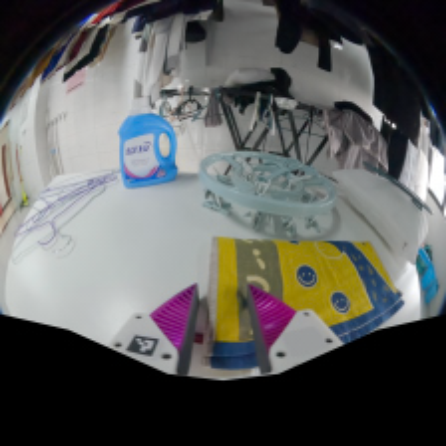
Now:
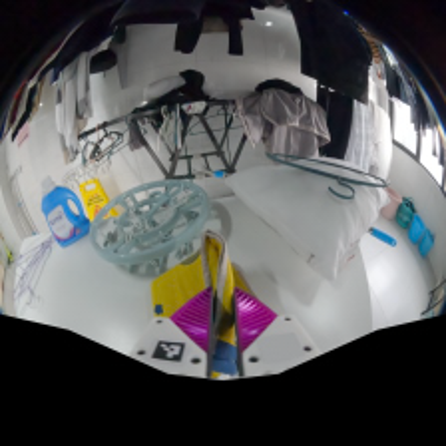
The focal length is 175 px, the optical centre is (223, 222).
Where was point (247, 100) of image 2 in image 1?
[332, 113]
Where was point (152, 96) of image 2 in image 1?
[238, 81]
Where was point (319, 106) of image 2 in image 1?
[383, 138]
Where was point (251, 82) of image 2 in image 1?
[329, 99]
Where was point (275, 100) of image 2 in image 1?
[354, 121]
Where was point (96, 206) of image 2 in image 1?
hidden
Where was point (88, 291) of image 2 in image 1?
[183, 241]
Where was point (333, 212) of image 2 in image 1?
[415, 216]
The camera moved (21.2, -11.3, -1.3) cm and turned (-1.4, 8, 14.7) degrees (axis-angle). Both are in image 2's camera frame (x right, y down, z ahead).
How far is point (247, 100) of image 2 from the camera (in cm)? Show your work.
Same point in image 1: (332, 113)
Lens distortion: too large to triangulate
Depth by eye ~ 75.1 cm
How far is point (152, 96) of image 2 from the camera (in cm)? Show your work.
Same point in image 1: (238, 81)
Lens distortion: too large to triangulate
Depth by eye ~ 83.3 cm
